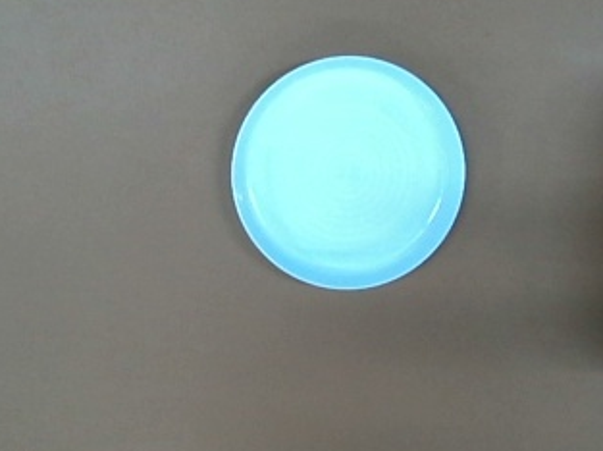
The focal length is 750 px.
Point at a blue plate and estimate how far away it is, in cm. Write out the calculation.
Location: (347, 170)
Endpoints: (232, 172), (465, 172)
Apparent size = 465 - 232 = 233 px
Real size ≈ 18.7 cm
Distance = focal length · real size / apparent size = 750 · 18.7 / 233 = 60.2 cm
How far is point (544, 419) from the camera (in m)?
0.65
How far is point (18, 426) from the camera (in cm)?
63.9
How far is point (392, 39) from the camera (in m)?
0.60
